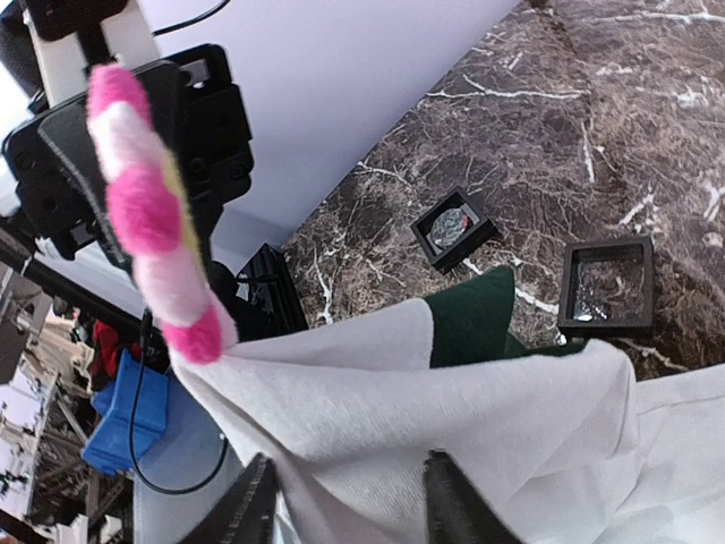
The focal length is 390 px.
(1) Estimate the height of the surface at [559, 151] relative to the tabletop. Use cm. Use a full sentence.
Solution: The surface at [559, 151] is 0.0 centimetres above the tabletop.
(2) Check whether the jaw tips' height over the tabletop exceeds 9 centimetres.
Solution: yes
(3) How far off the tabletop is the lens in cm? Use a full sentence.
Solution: The camera is 26.9 centimetres above the tabletop.
